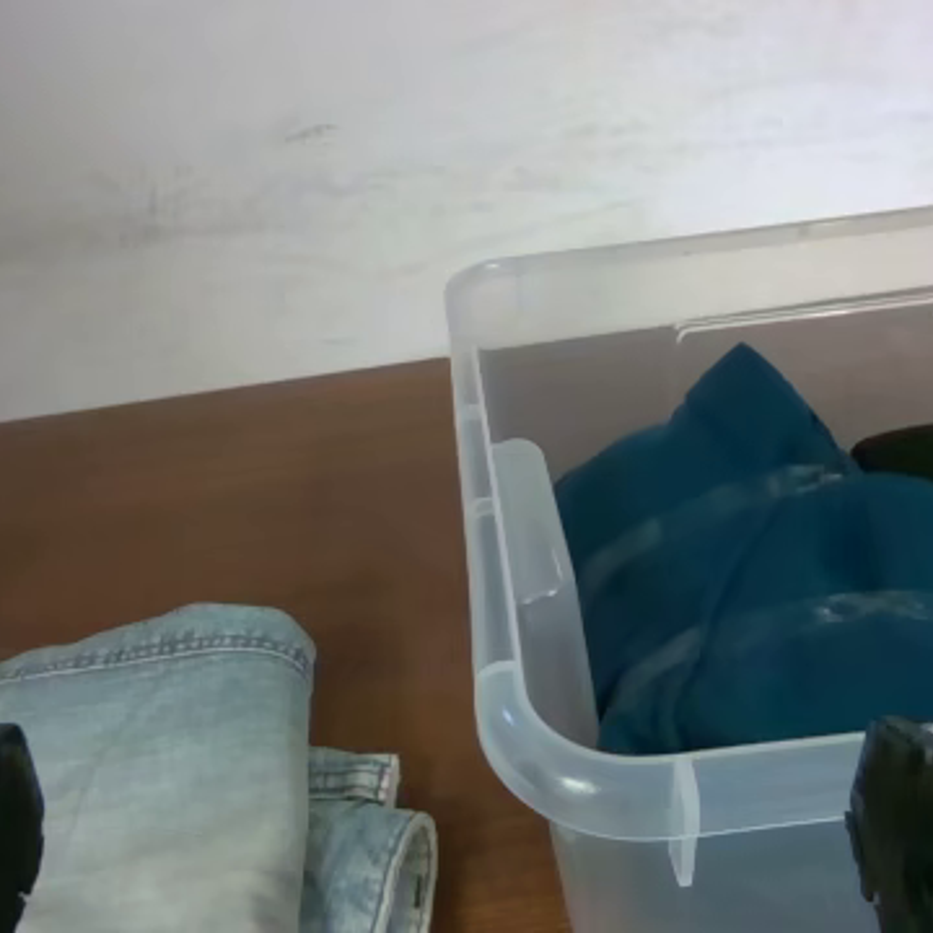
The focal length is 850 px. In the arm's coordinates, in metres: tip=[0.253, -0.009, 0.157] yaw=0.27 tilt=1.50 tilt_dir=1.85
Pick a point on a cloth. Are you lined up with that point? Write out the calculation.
Cloth: at (218, 830)
Spot straight below the gripper: below the image
Offset right in the image ~ -0.083 m
Offset up in the image ~ 0.093 m
Image right, in the arm's axes = (cos(yaw), sin(yaw)) = (cos(0.27), sin(0.27)) = (0.964, 0.267)
Image up, in the arm's axes = (-sin(yaw), cos(yaw)) = (-0.267, 0.964)
Move = offset right * image right + offset up * image up = -0.083 * (0.964, 0.267) + 0.093 * (-0.267, 0.964) = (-0.105, 0.067) m
New position = tip + move = (0.253, -0.009) + (-0.105, 0.067) = (0.148, 0.058) m
Length of the move = sqrt((-0.105)**2 + 0.067**2) = 0.125 m
Lined up (within 0.02 m)? 0.125 >= 0.02, so no
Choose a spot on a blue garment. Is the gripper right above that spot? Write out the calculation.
Blue garment: at (776, 568)
Spot straight below the gripper: below the image
Offset right in the image ~ 0.093 m
Offset up in the image ~ 0.151 m
Image right, in the arm's axes = (cos(yaw), sin(yaw)) = (cos(0.27), sin(0.27)) = (0.964, 0.267)
Image up, in the arm's axes = (-sin(yaw), cos(yaw)) = (-0.267, 0.964)
Move = offset right * image right + offset up * image up = 0.093 * (0.964, 0.267) + 0.151 * (-0.267, 0.964) = (0.049, 0.170) m
New position = tip + move = (0.253, -0.009) + (0.049, 0.170) = (0.302, 0.161) m
Length of the move = sqrt(0.049**2 + 0.170**2) = 0.177 m
Lined up (within 0.02 m)? 0.177 >= 0.02, so no
